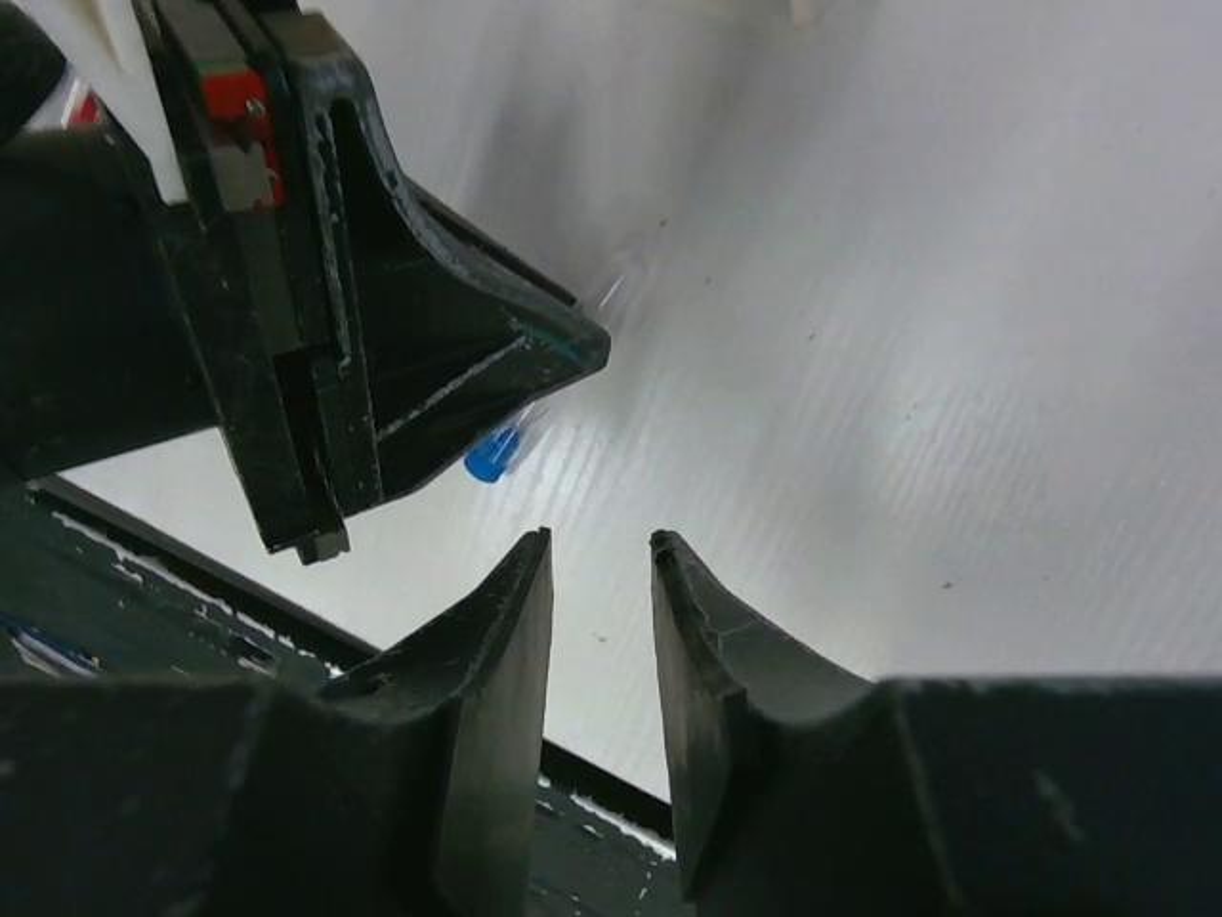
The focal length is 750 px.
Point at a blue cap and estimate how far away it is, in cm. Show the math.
Position in the image: (489, 459)
Edge pixels: (474, 476), (519, 430)
Size in pixels = sqrt((519 - 474)^2 + (476 - 430)^2) = 64 px
True size: about 2.1 cm
Distance = focal length * true size / size in pixels = 750 * 2.1 / 64 = 24.6 cm
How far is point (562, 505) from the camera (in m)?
0.237
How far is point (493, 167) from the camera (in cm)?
22.5
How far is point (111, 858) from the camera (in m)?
0.030
